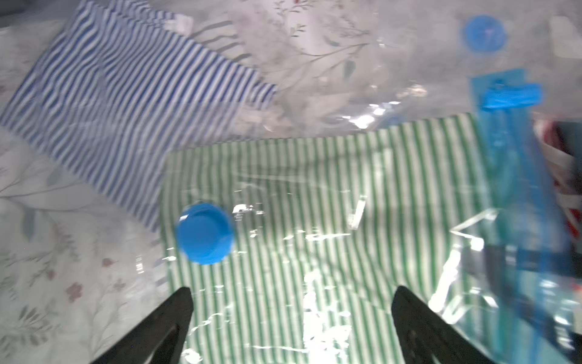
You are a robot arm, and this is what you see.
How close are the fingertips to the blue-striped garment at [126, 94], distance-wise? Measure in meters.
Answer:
0.295 m in a straight line.
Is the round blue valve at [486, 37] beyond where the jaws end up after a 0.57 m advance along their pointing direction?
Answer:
No.
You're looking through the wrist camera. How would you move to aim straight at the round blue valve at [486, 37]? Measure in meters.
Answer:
Roughly 0.267 m right and 0.127 m up.
